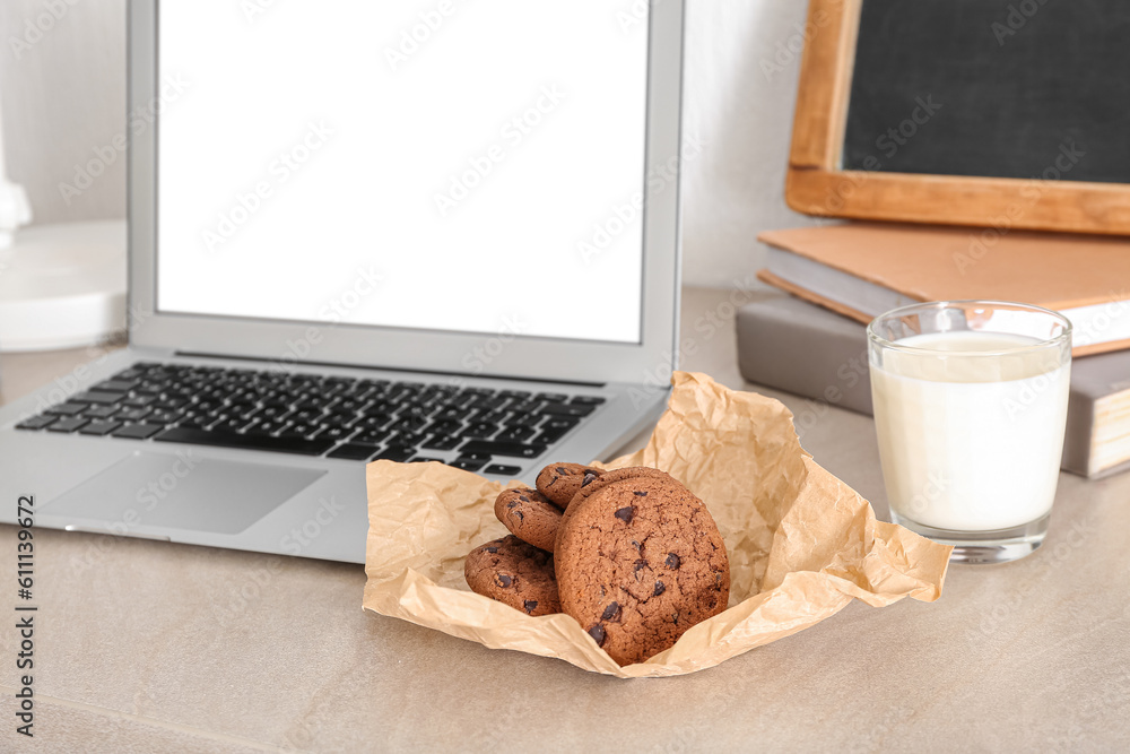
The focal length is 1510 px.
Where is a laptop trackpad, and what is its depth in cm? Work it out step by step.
Pixel: (181, 493)
Opposite edges: (43, 507), (323, 473)
Size in the image = √((323 - 43)² + (507 - 473)²) = 282 px
Physical size ≈ 11.4 cm
Distance from the camera = focal length × physical size / size in the image = 1510 × 11.4 / 282 = 61.0 cm
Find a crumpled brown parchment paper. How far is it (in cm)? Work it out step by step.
Pixel: (748, 508)
Opposite edges: (368, 553), (947, 548)
Size in the image = √((947 - 368)² + (553 - 548)²) = 579 px
Physical size ≈ 20.1 cm
Distance from the camera = focal length × physical size / size in the image = 1510 × 20.1 / 579 = 52.4 cm
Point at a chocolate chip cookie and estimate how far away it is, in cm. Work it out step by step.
Pixel: (640, 564)
Opposite edges: (631, 469), (649, 657)
Size in the image = √((649 - 631)² + (657 - 469)²) = 189 px
Physical size ≈ 6.1 cm
Distance from the camera = focal length × physical size / size in the image = 1510 × 6.1 / 189 = 48.7 cm
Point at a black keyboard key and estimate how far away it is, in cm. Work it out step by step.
Pixel: (244, 441)
Opposite edges: (156, 436), (330, 448)
Size in the image = √((330 - 156)² + (448 - 436)²) = 174 px
Physical size ≈ 7.6 cm
Distance from the camera = focal length × physical size / size in the image = 1510 × 7.6 / 174 = 66.0 cm
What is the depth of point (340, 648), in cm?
51.0
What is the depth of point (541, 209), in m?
0.735
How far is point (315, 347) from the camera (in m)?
0.770
